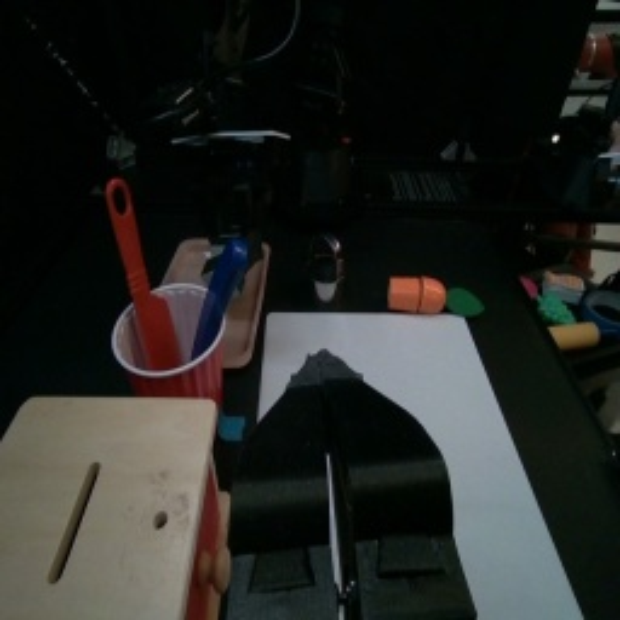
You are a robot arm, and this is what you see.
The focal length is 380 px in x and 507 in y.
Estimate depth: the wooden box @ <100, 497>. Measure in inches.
approx. 7.9 inches
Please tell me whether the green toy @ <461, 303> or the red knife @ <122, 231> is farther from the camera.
the green toy
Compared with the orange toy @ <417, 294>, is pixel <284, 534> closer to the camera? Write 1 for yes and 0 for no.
1
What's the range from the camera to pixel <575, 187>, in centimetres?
approx. 53.4 centimetres
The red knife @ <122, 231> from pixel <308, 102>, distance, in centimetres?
approx. 30.5 centimetres
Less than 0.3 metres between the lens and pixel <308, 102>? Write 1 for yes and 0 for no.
0
